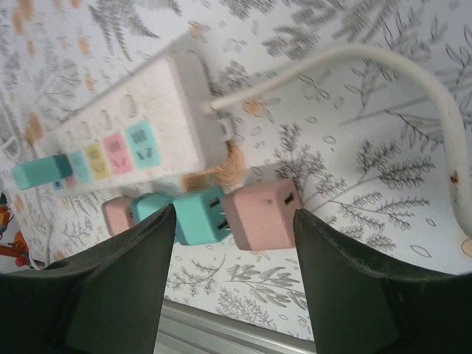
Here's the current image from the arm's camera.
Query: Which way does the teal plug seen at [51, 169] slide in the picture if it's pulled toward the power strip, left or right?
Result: Right
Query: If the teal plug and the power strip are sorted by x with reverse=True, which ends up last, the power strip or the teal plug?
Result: The teal plug
